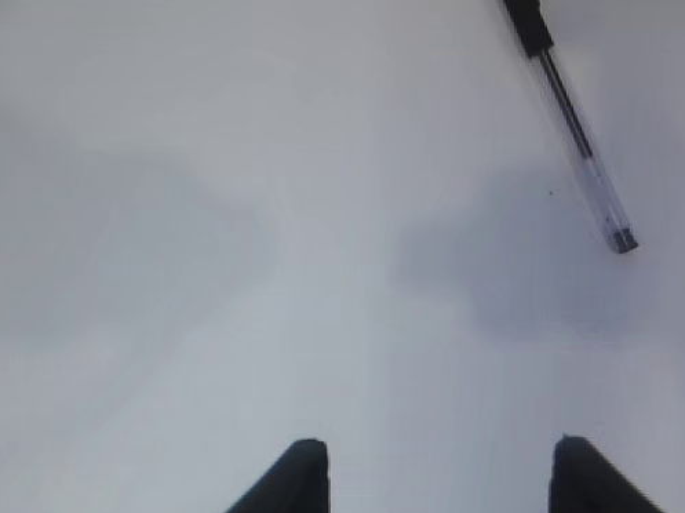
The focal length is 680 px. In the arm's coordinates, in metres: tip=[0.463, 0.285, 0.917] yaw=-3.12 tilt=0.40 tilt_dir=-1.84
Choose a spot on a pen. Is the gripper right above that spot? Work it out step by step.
Pen: pixel (531, 28)
Going straight down, the gripper lands at: (391, 394)
Error right in the picture ≈ 0.051 m
Error up in the picture ≈ 0.140 m
Picture right, in the arm's axes = (cos(yaw), sin(yaw)) = (cos(-3.12), sin(-3.12)) = (-1.000, -0.022)
Picture up, in the arm's axes = (-sin(yaw), cos(yaw)) = (0.022, -1.000)
Move = error right × picture right + error up × picture up = 0.051 × (-1.000, -0.022) + 0.140 × (0.022, -1.000) = (-0.048, -0.141) m
Target = tip + move = (0.463, 0.285) + (-0.048, -0.141) = (0.415, 0.144) m
Distance to move = √((-0.048)² + (-0.141)²) = 0.149 m
Lined up (within 0.02 m)? 0.149 ≥ 0.02, so no
